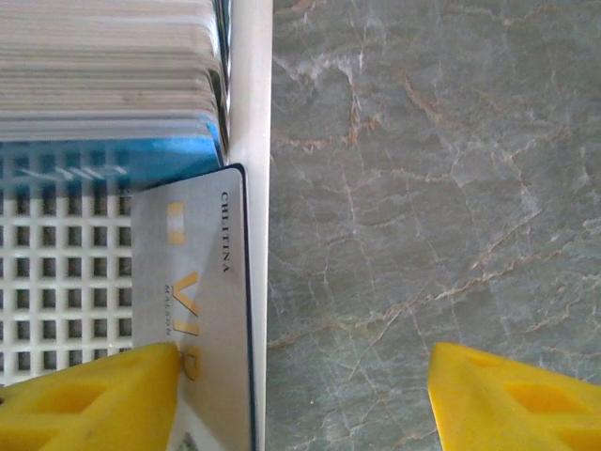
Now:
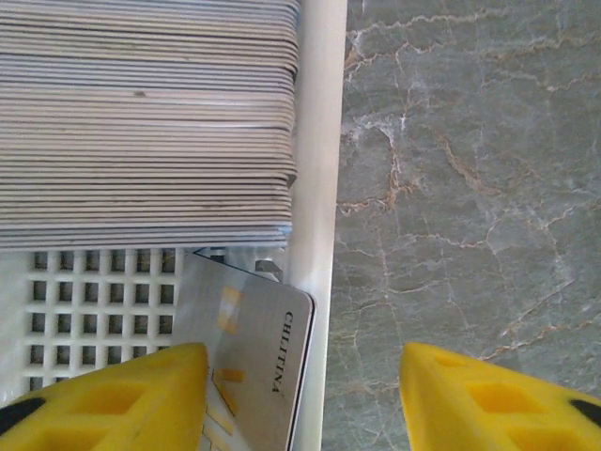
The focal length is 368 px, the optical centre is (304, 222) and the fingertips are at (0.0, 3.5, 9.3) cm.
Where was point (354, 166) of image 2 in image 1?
[314, 104]
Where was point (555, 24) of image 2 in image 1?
out of view
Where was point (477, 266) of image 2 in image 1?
[443, 199]
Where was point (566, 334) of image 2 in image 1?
[536, 264]
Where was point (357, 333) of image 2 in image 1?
[327, 269]
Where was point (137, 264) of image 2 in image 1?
[94, 207]
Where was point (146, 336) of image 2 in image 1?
[106, 278]
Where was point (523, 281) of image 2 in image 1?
[490, 213]
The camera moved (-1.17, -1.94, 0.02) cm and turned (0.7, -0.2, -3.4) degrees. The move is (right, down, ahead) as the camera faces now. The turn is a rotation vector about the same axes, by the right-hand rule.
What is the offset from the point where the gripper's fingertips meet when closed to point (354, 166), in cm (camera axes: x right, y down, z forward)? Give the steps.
Same point in image 1: (314, 104)
Lens distortion: small
With the camera's turn undone = (314, 104) rotated by (-0.7, 0.2, 3.4) degrees = (322, 110)
Disparity in y = 110 - 166 = -56 px
Pixels from centre = 110 - 222 = -112 px
Depth = (focal length · move down - pixels from centre · move ahead) / disparity = (368 · (-1.94) - (-112) · 0.02) / (-56) = (-713.92 - (-2.24)) / (-56) = -711.68 / (-56) = 12.7 cm
Right of the camera = (x - centre x) · depth / focal length = (354 - 304) · 12.7 / 368 = 1.7 cm
Down from the camera = (y - centre y) · depth / focal length = (166 - 222) · 12.7 / 368 = -1.9 cm
Offset = (right, down, depth) - fingertips = (1.7, -1.9, 12.7) - (0.0, 3.5, 9.3) = (1.7, -5.4, 3.4) cm
Would closing now pinch that exact spot? no
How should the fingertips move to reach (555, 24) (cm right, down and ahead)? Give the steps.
Same point in image 1: out of view, so can't triangulate
Depth ≈ 13.6 cm
Right of the camera = (x - centre x) · depth / focal length = (555 - 304) · 13.6 / 368 = 9.3 cm
Down from the camera = (y - centre y) · depth / focal length = (24 - 222) · 13.6 / 368 = -7.3 cm
Offset = (right, down, depth) - fingertips = (9.3, -7.3, 13.6) - (0.0, 3.5, 9.3) = (9.3, -10.8, 4.3) cm
Would closing now pinch that exact spot? no
